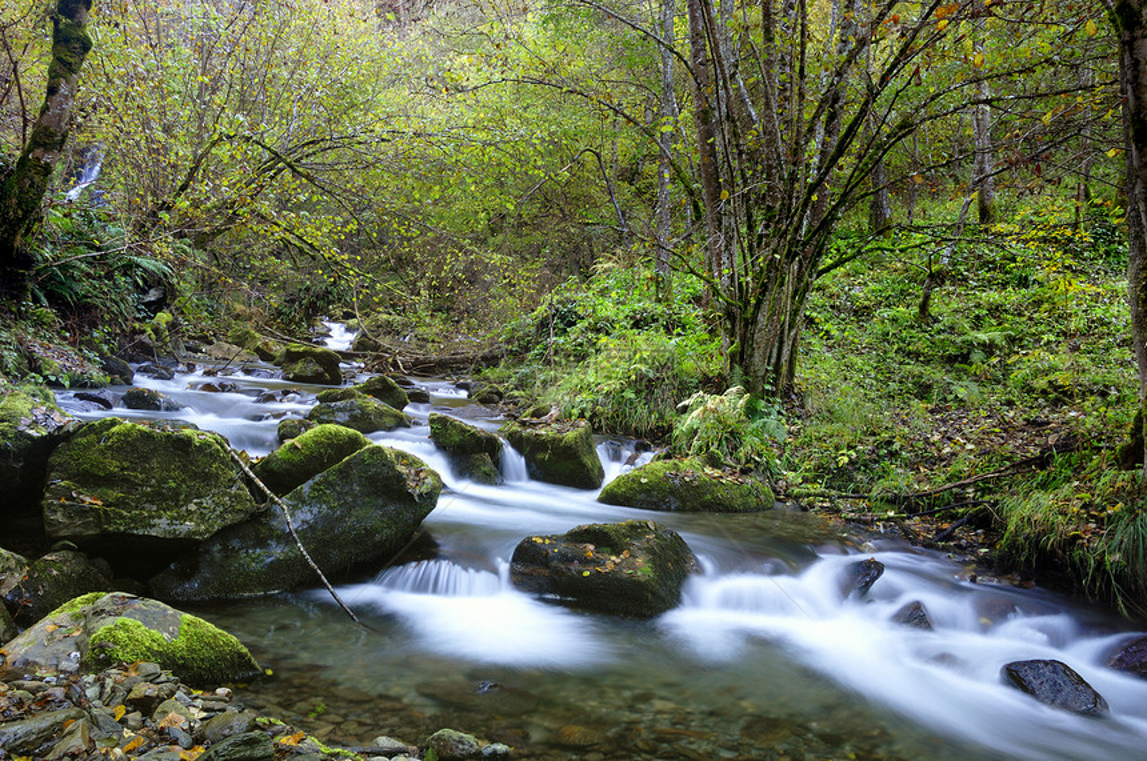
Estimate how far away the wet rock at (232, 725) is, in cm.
260.2
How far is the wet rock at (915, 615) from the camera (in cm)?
497.3
